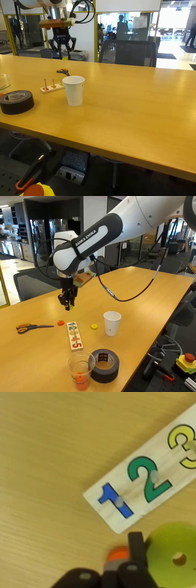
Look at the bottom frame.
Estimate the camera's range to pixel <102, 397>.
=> approx. 285 mm
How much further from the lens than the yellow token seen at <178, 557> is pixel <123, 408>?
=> approx. 120 mm
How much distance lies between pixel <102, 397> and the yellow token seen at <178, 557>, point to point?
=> approx. 173 mm
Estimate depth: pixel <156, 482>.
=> approx. 289 mm
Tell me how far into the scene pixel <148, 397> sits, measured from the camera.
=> approx. 280 mm
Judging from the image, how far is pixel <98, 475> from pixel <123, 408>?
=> approx. 67 mm
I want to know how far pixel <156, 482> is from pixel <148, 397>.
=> approx. 75 mm
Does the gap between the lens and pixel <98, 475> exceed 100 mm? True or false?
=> true
